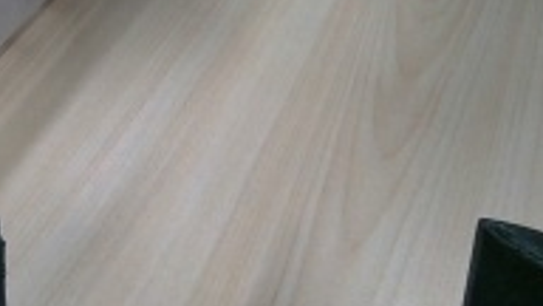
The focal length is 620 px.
1. please estimate depth for point (114,202)
In centimetres, please. Round it. Digits only.
18
2. If I'm looking through this camera, how far away is point (134,131)? In centimetres, please. Round it. Digits only.
19
3. So which is further, point (117,239) or point (518,293)?
point (117,239)
4. What's the camera depth reading for point (436,253)? In centimetres, please. Round it. Digits only.
19
5. Point (134,131) and point (117,239): distance? In centimetres, please. Round it. Digits only.
4
6. Give the depth of point (145,273) relative to the camera. In centimetres, please. Round it. Digits only.
16
